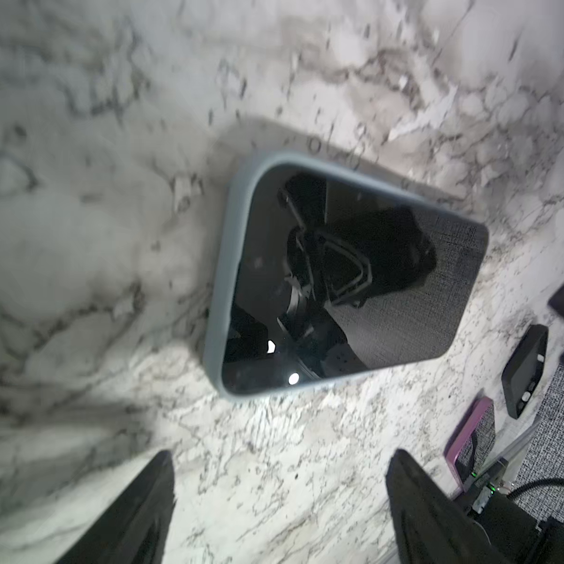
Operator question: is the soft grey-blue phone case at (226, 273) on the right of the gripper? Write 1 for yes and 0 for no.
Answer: 0
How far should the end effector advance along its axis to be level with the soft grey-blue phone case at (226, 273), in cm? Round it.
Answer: 2 cm
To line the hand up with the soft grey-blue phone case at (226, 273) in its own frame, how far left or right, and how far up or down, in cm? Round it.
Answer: left by 1 cm; up by 5 cm
